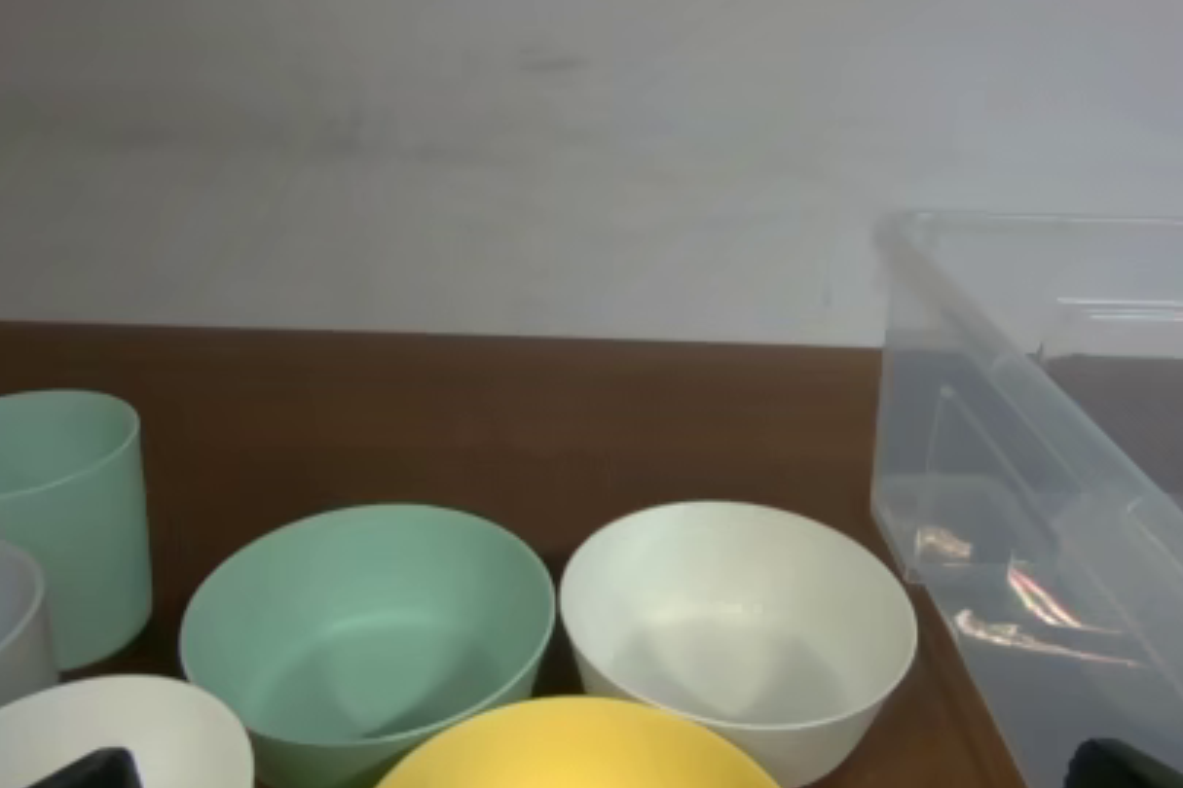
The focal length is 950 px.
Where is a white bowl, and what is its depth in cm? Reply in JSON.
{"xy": [740, 623], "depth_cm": 37.8}
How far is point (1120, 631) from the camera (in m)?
0.244
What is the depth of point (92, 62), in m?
0.540
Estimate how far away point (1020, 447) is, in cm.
28.8
